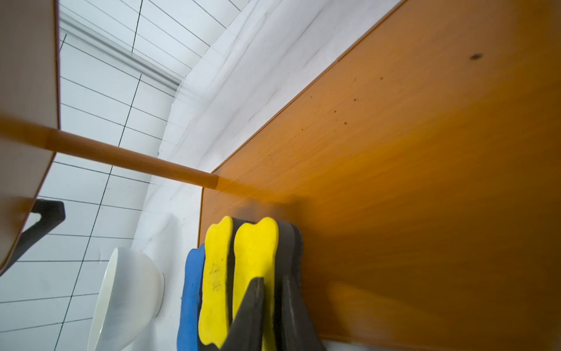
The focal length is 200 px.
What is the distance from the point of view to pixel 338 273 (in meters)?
0.095

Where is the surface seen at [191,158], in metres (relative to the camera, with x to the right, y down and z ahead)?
(-0.134, -0.026, 0.324)

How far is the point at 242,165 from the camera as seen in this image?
0.618ft

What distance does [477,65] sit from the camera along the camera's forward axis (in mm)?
76

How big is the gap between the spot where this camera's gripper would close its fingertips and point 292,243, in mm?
21

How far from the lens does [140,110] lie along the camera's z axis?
0.610m

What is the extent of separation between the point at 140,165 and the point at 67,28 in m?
0.612

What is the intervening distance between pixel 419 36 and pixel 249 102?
0.161m

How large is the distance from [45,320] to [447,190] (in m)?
0.816

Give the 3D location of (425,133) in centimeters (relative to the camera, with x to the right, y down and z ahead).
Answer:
(6.5, -1.7, 8.3)

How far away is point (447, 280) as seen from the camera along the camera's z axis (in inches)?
2.65

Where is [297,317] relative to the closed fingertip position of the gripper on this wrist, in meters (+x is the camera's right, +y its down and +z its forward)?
(0.008, -0.005, -0.027)

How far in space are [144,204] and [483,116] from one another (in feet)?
2.151

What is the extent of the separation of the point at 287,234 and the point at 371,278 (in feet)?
0.133

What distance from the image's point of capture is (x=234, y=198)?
0.184 metres

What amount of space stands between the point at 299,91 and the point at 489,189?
0.128 metres

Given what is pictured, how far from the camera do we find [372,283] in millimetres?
84

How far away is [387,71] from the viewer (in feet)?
0.342

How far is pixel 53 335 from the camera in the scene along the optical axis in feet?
1.610

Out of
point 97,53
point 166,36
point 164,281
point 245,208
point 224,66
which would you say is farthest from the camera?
point 97,53

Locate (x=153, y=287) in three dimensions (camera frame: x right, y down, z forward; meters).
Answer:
(-0.161, 0.140, 0.265)

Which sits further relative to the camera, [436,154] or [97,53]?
[97,53]

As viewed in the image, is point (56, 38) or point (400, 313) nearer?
point (400, 313)

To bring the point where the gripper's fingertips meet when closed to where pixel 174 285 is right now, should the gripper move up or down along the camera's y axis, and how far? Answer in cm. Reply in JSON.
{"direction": "down", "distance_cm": 7.9}

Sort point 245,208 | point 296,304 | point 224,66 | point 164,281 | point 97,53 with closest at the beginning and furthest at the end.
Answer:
1. point 296,304
2. point 245,208
3. point 164,281
4. point 224,66
5. point 97,53

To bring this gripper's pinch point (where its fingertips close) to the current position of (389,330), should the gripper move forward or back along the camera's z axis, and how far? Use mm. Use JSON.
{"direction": "back", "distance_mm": 19}

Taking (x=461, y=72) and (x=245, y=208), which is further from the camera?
(x=245, y=208)
